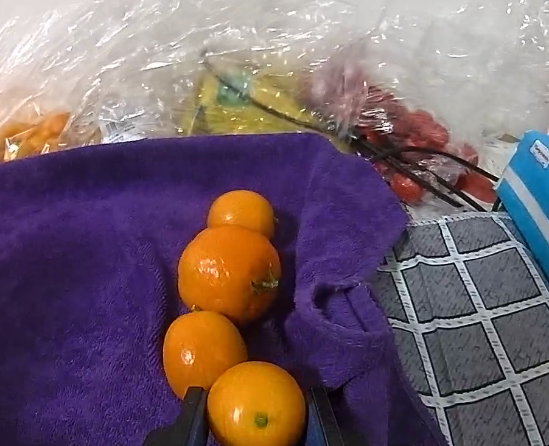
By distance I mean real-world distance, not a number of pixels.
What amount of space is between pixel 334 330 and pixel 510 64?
0.32 m

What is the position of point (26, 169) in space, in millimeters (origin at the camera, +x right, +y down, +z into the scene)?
(-178, -49, 231)

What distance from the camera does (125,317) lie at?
163 mm

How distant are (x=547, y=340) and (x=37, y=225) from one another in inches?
12.20

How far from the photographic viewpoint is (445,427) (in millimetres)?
126

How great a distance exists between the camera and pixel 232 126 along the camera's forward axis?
0.835 feet

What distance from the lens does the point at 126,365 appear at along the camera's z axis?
143 millimetres

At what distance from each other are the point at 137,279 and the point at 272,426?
0.385 ft

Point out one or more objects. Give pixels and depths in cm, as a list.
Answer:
- checked cloth [523,376]: 13.4 cm
- round orange fruit [257,410]: 9.2 cm
- purple towel [67,267]: 19.0 cm

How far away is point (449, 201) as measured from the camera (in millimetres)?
229

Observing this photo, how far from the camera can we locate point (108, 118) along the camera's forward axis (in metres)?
0.26

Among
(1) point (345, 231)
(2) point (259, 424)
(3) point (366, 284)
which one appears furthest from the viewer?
(1) point (345, 231)

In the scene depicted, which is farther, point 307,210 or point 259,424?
point 307,210

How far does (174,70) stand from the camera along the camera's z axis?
10.48 inches

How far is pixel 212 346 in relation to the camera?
0.12m

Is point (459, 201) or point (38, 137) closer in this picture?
point (459, 201)

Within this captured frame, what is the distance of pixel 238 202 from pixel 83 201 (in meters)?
0.12

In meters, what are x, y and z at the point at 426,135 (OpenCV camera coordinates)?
(0.110, -0.068, 0.256)
